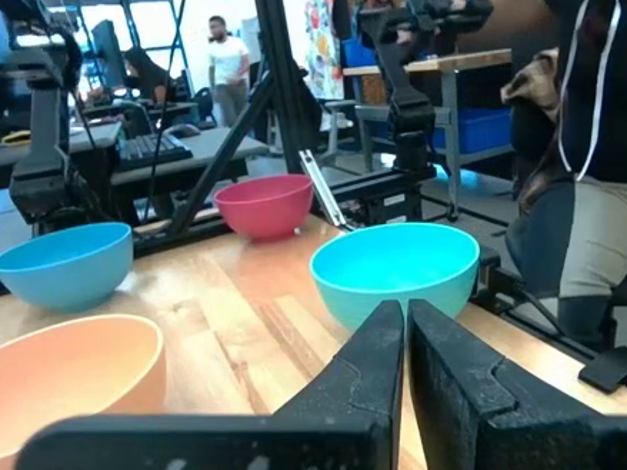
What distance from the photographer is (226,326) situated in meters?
0.486

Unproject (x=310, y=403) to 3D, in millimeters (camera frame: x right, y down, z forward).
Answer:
(0, 22, 60)

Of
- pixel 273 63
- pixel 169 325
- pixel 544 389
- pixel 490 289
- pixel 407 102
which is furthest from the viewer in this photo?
pixel 407 102

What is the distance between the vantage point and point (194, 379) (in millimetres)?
406

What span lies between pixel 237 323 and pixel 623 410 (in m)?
0.348

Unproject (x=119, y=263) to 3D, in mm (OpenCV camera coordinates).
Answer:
(-227, 34, 574)

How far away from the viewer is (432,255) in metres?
0.442

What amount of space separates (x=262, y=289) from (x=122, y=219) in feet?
1.928

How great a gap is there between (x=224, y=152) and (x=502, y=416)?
2.414 feet

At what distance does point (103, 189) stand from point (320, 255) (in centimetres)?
70.3

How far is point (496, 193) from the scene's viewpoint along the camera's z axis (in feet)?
10.638

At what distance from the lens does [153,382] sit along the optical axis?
298mm

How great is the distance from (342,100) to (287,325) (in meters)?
3.285

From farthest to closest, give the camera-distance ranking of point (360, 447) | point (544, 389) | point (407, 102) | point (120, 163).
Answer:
point (120, 163)
point (407, 102)
point (544, 389)
point (360, 447)

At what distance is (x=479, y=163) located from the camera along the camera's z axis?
134.03 inches

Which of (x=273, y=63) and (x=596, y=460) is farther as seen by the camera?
(x=273, y=63)

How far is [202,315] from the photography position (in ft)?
1.696

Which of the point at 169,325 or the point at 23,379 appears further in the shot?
the point at 169,325

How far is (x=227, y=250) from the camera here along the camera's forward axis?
0.692 m

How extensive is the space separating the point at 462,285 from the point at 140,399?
23.8cm

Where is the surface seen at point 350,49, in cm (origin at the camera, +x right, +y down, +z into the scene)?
(28.0, -136.5, 341.4)

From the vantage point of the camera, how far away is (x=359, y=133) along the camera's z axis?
352.6 centimetres

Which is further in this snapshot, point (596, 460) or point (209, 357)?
point (209, 357)
